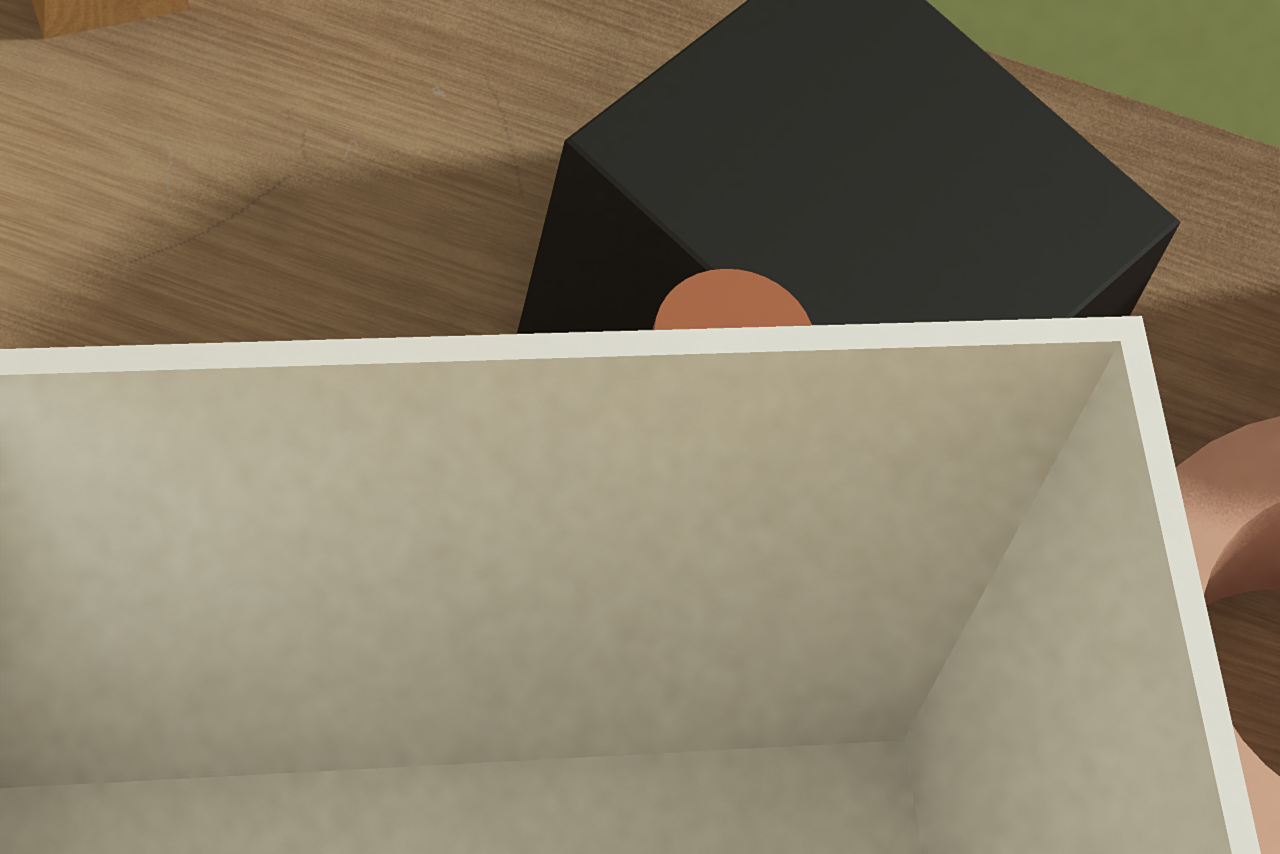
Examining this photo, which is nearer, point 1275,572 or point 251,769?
point 251,769

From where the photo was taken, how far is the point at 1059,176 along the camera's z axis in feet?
2.344

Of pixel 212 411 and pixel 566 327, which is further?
pixel 566 327

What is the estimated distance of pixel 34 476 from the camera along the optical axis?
0.587 meters

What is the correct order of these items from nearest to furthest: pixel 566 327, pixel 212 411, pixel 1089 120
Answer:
pixel 212 411 → pixel 566 327 → pixel 1089 120

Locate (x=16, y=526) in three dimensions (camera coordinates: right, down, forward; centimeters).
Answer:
(-10.7, 1.7, 60.2)

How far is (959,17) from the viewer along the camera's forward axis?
123.5 centimetres

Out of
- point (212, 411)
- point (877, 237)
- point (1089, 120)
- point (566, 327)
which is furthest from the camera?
point (1089, 120)

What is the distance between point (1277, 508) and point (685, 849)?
0.142 m

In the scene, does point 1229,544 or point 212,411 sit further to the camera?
point 1229,544

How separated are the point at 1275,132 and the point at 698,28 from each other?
0.468 metres

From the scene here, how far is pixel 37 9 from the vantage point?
79.1 cm

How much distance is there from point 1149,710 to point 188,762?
0.211 meters

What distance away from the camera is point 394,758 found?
2.334 feet

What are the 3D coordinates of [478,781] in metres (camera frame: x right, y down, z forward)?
(-0.033, 0.073, 0.717)

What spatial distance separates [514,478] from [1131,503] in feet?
0.350

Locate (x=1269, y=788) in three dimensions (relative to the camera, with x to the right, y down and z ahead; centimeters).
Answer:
(12.5, 7.2, 69.4)

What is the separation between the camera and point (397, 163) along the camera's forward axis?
79.0cm

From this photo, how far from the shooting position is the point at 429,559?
633 mm

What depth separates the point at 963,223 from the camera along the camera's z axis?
70.5cm

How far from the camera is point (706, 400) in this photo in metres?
0.593

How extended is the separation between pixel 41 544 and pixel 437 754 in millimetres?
129

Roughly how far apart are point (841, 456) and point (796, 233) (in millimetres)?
91
